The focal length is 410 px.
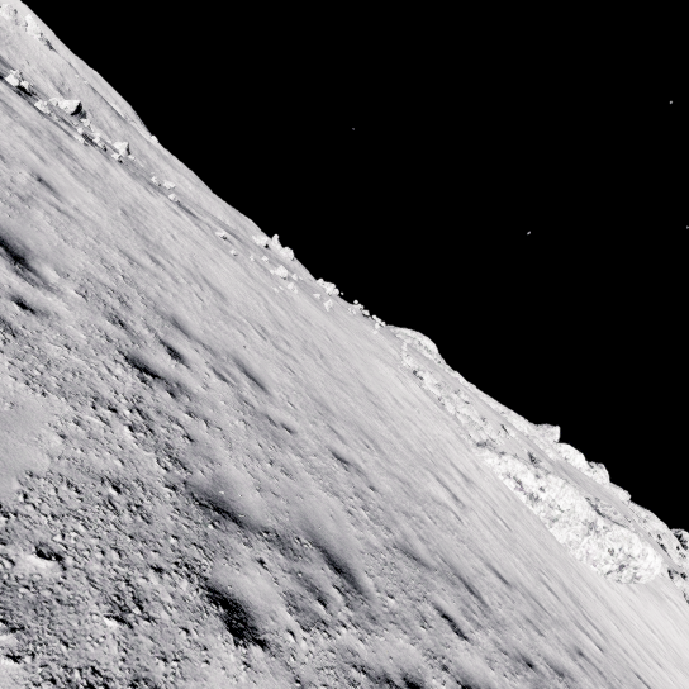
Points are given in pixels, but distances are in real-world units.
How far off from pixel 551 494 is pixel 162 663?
2057cm

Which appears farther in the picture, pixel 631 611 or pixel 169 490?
pixel 631 611

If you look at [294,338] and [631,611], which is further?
[631,611]

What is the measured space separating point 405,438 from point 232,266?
28.4 ft

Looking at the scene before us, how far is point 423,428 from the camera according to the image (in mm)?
16174

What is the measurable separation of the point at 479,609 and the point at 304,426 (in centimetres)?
458

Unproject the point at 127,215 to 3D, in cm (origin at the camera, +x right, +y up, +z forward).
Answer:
(-558, 327, 1071)

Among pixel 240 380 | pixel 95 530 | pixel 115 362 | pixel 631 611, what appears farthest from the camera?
pixel 631 611

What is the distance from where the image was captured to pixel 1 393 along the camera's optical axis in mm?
3296

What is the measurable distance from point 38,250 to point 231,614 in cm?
555

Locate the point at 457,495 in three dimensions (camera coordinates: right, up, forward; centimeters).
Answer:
(357, -479, 1245)

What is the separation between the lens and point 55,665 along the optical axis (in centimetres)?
204

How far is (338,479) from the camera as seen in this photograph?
702 cm

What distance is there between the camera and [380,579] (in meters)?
5.29

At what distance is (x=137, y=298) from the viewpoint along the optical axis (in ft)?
22.9

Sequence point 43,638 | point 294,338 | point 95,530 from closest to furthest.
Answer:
point 43,638, point 95,530, point 294,338

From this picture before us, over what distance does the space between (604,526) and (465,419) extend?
26.9 ft

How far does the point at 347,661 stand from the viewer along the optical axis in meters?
3.62

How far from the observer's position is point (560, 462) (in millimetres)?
34581

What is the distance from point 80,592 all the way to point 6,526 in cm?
60

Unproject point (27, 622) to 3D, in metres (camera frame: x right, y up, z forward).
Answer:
(-1.69, -1.49, 2.11)

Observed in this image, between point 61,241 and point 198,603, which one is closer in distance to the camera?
point 198,603

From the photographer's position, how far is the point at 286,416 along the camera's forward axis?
7.64 meters
